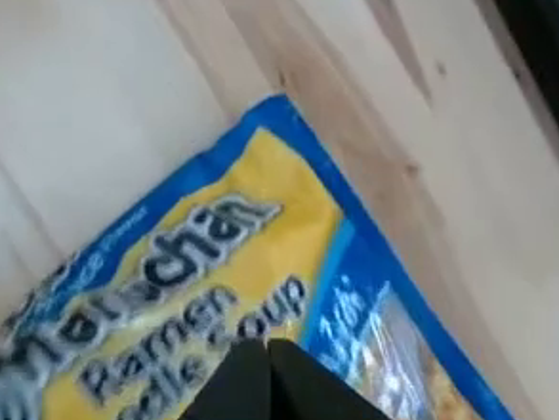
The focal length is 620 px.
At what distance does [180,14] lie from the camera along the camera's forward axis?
178 mm

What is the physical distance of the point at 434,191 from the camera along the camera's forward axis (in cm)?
20.9

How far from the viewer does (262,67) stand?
18.7 centimetres

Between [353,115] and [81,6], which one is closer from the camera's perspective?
[81,6]

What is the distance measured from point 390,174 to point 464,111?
0.04 meters

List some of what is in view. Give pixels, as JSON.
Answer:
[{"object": "blue-and-yellow Maruchan packet", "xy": [140, 344]}]

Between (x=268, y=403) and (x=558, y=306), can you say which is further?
(x=558, y=306)

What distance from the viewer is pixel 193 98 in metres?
0.17

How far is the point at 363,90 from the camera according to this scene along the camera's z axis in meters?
0.20

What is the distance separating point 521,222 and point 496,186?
1.6 cm

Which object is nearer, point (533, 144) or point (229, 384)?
point (229, 384)

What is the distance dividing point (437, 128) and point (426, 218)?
0.03 meters

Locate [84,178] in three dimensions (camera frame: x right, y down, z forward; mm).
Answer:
(-50, -8, 156)

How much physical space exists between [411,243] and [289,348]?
0.11m

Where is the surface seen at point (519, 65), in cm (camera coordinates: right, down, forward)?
(8.5, -5.1, 23.8)

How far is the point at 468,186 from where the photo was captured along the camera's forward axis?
21.7cm

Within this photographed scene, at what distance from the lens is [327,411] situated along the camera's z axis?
76 millimetres

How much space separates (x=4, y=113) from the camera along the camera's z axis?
0.15m
